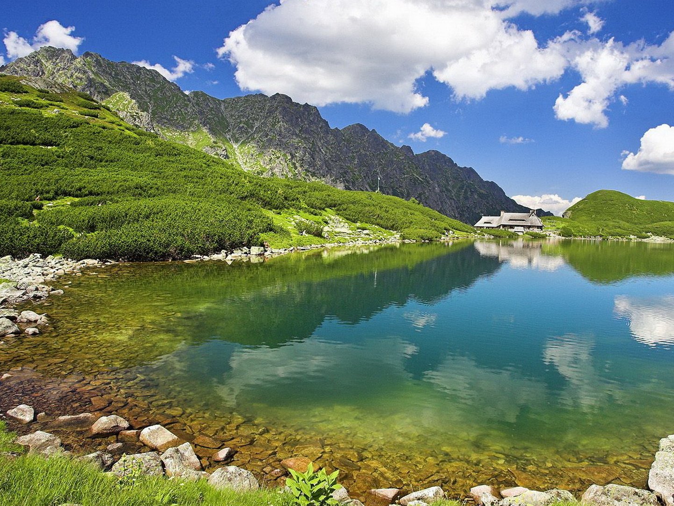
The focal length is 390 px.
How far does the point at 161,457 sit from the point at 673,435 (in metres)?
14.4

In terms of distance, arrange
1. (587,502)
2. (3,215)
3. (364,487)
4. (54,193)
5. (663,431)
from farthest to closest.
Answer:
(54,193)
(3,215)
(663,431)
(364,487)
(587,502)

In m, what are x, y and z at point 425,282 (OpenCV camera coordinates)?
(10.50, 3.45, 44.41)

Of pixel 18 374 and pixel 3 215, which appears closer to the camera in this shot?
pixel 18 374

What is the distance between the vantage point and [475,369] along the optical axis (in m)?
18.1

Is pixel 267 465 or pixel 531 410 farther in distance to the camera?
pixel 531 410

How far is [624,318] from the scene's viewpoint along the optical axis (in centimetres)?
2735

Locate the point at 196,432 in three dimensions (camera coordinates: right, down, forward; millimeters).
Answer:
(-4290, 5621, 12709)

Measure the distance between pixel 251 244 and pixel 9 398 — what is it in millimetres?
57054

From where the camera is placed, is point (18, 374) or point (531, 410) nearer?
point (531, 410)

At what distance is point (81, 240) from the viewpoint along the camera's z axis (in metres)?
49.8

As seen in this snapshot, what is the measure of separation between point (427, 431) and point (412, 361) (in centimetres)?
667

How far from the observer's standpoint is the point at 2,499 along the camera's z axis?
6.38 m

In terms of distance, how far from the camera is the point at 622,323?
2591 cm

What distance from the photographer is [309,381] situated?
17.0 meters

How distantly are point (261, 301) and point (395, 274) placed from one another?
21997mm

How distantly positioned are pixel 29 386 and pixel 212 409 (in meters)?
6.92

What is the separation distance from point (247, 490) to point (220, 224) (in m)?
61.1

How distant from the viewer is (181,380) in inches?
664

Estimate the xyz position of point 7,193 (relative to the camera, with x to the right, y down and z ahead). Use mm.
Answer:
(-44225, -8019, 58322)

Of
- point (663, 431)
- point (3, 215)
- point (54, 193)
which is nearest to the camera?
point (663, 431)

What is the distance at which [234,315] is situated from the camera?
28.1m

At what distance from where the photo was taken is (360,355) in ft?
66.7
